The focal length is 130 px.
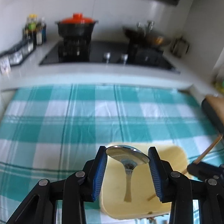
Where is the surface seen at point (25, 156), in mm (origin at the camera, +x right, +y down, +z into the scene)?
(-245, 118, 278)

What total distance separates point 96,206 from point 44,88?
0.462 metres

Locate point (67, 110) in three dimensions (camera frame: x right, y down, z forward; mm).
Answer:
(-149, -5, 411)

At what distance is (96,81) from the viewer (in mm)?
516

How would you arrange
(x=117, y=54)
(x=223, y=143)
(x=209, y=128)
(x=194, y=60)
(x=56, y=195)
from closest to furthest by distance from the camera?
(x=56, y=195) → (x=223, y=143) → (x=209, y=128) → (x=117, y=54) → (x=194, y=60)

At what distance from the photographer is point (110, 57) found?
2.053ft

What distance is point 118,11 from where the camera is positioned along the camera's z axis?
0.738m

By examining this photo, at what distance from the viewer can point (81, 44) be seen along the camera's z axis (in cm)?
62.5

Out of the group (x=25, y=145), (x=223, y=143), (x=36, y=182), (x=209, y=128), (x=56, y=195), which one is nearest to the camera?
(x=56, y=195)

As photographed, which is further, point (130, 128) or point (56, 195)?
point (130, 128)

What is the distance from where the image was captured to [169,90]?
23.04 inches

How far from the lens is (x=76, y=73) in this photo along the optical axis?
1.576ft

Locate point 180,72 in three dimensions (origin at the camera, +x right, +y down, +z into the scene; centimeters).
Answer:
(39.6, -24.0, 65.0)

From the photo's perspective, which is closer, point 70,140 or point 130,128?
point 70,140

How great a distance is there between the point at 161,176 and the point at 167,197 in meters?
0.017

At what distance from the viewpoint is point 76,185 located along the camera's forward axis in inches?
2.70

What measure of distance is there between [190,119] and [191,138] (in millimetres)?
106

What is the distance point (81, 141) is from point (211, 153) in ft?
1.491

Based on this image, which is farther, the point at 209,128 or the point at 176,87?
the point at 176,87

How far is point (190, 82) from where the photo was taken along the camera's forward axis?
0.587 metres

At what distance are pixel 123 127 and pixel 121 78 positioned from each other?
23.1 centimetres

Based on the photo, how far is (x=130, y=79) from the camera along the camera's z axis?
533mm

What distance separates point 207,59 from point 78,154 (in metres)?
0.949
